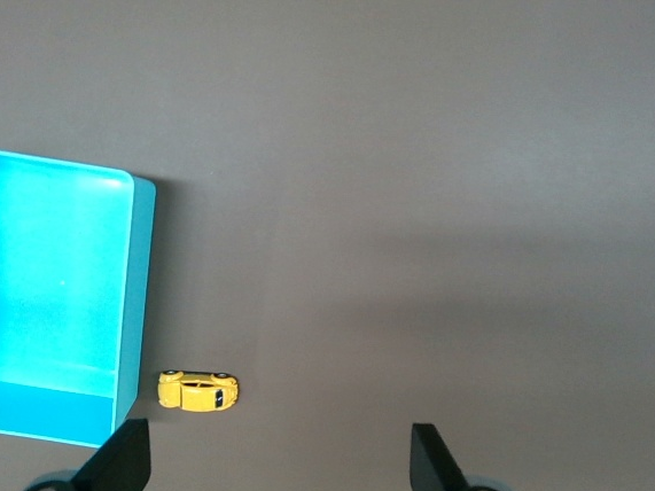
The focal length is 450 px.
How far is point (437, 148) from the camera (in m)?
0.551
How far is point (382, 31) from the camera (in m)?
0.525
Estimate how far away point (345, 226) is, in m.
0.569
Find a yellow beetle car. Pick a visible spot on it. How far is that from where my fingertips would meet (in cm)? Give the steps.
Where the fingertips would meet: pixel (280, 448), depth ~ 16.4 cm
Yellow beetle car: pixel (202, 392), depth ~ 57.6 cm
Forward = object depth - fingertip depth = 57.6 - 16.4 = 41.2 cm
Right of the fingertips ~ -12.8 cm
Down from the fingertips ~ 8.4 cm
Total distance = sqrt(forward**2 + right**2 + down**2) = sqrt(41.2**2 + (-12.8)**2 + 8.4**2) = 44.0 cm
